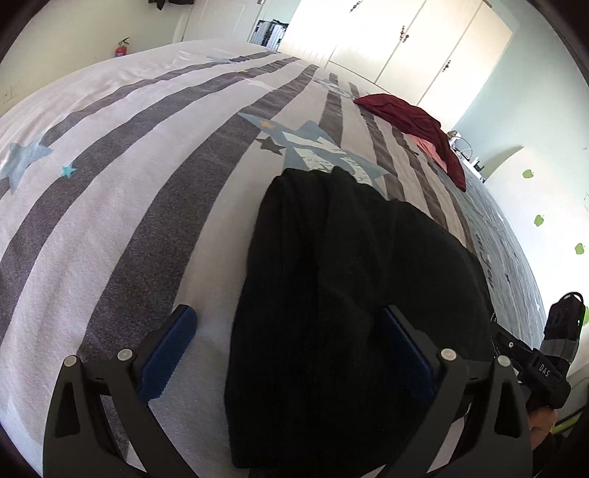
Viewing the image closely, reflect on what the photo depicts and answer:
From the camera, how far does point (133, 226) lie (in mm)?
114

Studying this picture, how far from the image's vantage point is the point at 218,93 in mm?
266

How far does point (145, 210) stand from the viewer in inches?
4.86

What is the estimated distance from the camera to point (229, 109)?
240mm

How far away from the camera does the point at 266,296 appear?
0.109 metres

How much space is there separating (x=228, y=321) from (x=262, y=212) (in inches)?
2.77

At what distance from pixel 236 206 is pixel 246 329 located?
8.6 centimetres

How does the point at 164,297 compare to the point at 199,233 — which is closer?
the point at 164,297

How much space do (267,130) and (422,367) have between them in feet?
0.837

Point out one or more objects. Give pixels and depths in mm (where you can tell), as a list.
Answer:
- striped bed cover [122, 206]: 117 mm
- black garment [353, 302]

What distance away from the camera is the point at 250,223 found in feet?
0.495

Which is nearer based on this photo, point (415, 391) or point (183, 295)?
point (415, 391)

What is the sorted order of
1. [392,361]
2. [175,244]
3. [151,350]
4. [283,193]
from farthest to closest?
[283,193] → [175,244] → [392,361] → [151,350]

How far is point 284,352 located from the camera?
9.4 cm

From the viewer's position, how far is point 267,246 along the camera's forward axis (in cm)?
12.6

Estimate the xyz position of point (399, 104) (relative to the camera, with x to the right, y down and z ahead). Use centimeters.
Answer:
(38.3, -46.3, 60.8)

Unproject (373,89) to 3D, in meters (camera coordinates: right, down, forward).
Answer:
(0.671, -1.184, 1.397)
